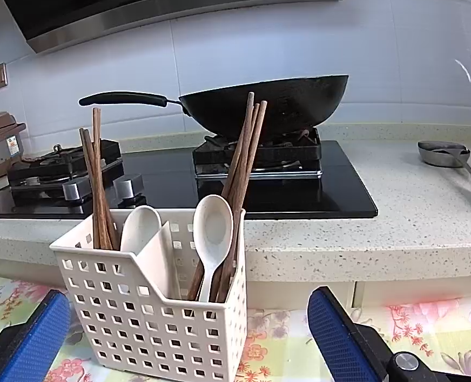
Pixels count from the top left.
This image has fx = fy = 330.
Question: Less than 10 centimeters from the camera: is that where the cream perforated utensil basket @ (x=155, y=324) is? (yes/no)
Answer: no

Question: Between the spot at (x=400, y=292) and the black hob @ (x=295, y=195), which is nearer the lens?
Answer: the spot at (x=400, y=292)

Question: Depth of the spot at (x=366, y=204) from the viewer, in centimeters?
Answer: approximately 38.6 centimeters

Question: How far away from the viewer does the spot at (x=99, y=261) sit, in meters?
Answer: approximately 0.236 meters

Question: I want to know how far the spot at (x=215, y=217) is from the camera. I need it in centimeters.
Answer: approximately 26.6 centimeters

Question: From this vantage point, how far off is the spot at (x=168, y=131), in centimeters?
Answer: approximately 93.9 centimeters

